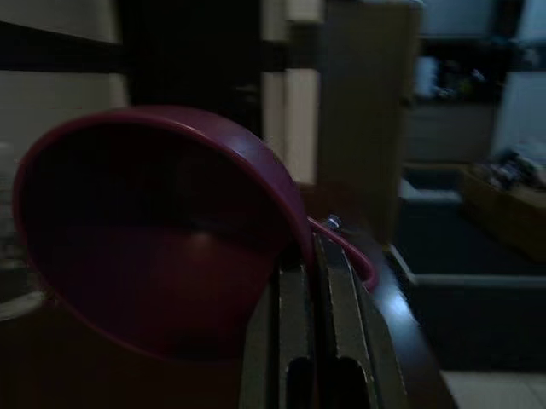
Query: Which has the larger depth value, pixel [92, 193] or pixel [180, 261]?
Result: Pixel [180, 261].
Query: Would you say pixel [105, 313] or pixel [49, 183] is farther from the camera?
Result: Pixel [105, 313].
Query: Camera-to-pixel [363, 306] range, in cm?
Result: ~7.7 cm.
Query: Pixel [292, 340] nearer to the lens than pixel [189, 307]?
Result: Yes.
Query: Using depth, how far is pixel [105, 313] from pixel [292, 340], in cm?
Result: ~8.6 cm.
